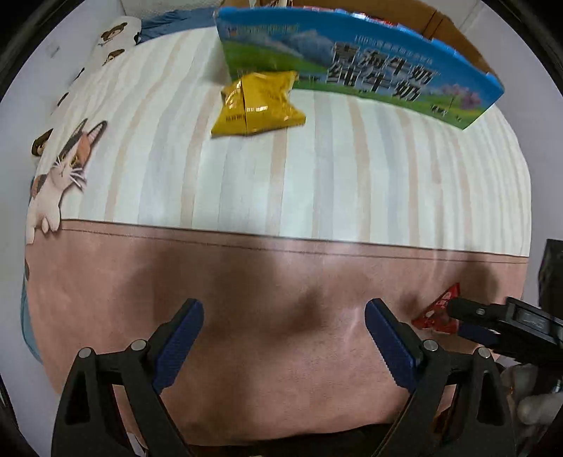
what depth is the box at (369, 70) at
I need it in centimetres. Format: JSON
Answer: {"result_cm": 15.8}
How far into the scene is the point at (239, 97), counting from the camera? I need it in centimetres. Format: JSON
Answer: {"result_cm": 17.2}
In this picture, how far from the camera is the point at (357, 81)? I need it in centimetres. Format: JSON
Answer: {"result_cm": 17.6}
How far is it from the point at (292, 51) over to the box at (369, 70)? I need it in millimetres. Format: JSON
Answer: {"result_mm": 81}
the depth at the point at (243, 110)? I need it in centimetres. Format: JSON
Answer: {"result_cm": 17.2}
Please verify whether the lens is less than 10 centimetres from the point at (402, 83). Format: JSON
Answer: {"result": false}
